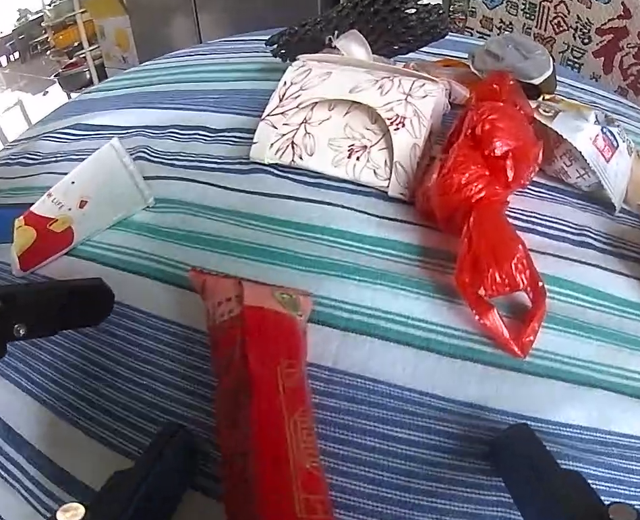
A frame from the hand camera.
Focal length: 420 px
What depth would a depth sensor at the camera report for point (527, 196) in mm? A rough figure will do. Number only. 190
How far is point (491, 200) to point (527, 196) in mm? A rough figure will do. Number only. 67
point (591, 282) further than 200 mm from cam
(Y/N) N
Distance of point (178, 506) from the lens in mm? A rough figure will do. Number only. 98
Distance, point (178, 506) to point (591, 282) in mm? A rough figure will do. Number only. 175
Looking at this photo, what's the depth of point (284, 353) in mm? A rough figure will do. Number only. 101
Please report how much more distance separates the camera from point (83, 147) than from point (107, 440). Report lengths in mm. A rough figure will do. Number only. 142
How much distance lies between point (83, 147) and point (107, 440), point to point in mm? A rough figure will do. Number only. 222
